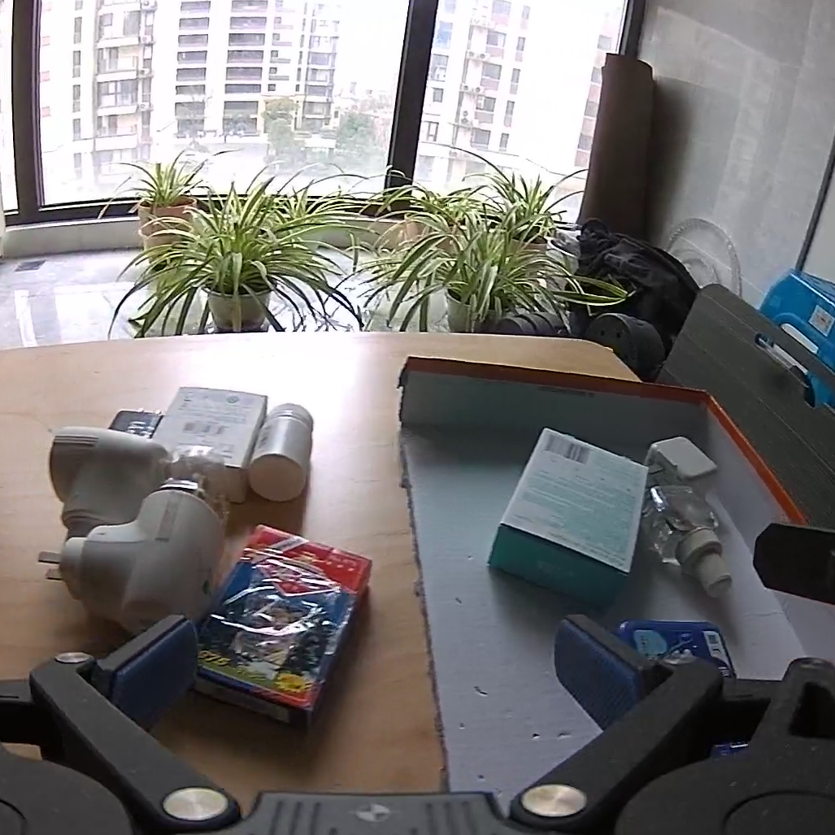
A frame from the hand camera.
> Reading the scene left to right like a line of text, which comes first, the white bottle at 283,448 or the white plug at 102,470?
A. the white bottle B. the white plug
B.
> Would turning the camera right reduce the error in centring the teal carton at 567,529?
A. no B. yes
B.
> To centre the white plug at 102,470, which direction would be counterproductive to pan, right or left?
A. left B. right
B.
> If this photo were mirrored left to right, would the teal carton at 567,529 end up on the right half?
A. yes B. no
B.
